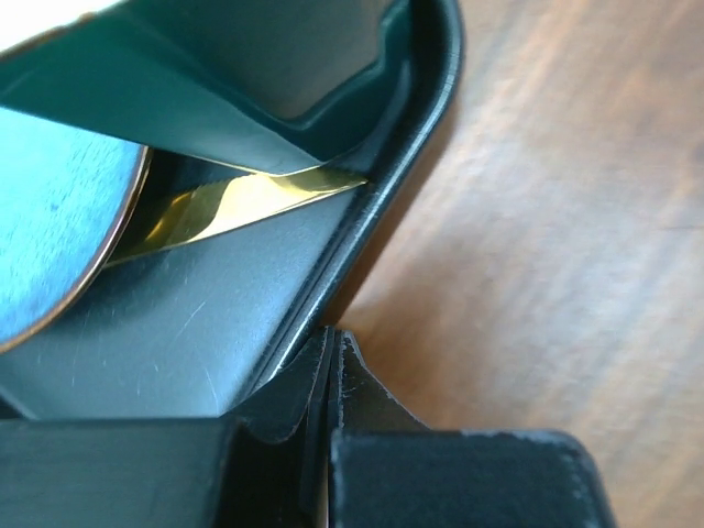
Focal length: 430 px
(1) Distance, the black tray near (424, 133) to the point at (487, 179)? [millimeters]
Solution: ~26 mm
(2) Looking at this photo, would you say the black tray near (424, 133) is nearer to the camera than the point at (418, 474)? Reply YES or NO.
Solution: NO
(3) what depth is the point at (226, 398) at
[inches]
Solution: ~6.5 in
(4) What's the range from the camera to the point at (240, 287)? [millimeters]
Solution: ~161 mm
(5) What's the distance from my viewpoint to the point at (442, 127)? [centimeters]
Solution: ~14.2 cm
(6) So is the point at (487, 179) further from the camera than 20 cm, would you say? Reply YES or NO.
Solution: NO
